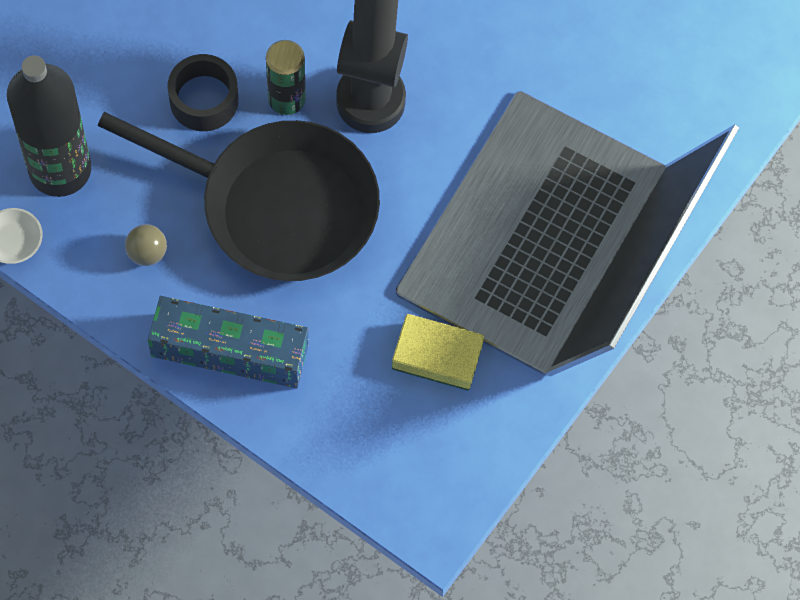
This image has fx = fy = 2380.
Along the viewing direction, how far away is the sponge at 437,352, in cm? 318 cm
Quick check: how far is the can at 286,77 from the sponge at 437,352, in cm? 43 cm
The bottle at 49,127 from the bowl at 18,235, distance, in cm? 23 cm
Taking depth into account, what's the distance between pixel 753,283 and pixel 335,281, in cm? 98 cm
Quick one: depth of the bowl at 18,235, in cm? 326 cm
Which is farther from the spot the photo was taken from, pixel 265,178 or pixel 753,283? pixel 753,283
The can at 286,77 is how far from the camera, in cm? 323 cm
